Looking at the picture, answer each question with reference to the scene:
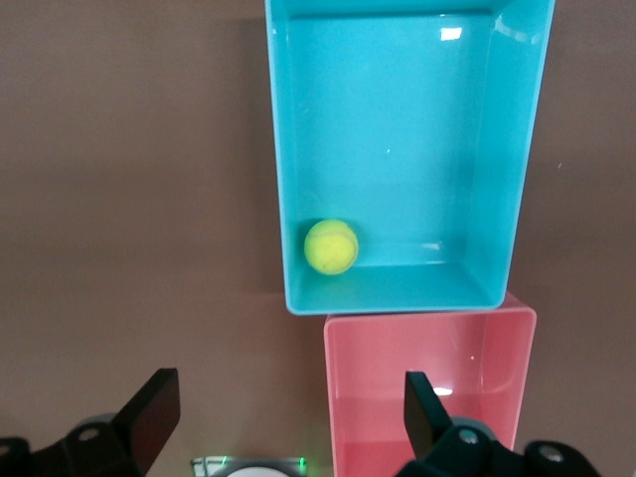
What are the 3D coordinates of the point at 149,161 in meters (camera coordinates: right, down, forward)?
(-0.208, -0.096, 0.466)

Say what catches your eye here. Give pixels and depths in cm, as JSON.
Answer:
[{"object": "blue bin", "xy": [280, 149], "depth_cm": 35.5}, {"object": "tennis ball", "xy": [330, 245], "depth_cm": 44.4}]

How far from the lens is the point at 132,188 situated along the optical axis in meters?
0.478

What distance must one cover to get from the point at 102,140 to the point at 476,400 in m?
0.643

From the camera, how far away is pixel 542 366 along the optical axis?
581 millimetres

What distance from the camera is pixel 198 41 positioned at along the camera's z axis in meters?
0.419

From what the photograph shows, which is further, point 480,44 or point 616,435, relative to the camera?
point 616,435

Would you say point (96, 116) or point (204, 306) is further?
point (204, 306)

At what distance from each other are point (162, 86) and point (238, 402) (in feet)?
1.533

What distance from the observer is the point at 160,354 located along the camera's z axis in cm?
57.1

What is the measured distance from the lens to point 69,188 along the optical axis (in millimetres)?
478

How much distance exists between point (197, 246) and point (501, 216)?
0.373m

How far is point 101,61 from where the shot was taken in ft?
1.396

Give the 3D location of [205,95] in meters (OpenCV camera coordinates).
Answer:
(-0.132, -0.166, 0.440)

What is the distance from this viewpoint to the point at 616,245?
20.06 inches

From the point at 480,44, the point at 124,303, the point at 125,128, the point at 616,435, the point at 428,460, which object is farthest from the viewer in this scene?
the point at 616,435

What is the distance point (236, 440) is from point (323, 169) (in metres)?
0.474

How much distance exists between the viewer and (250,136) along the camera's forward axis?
1.499 feet
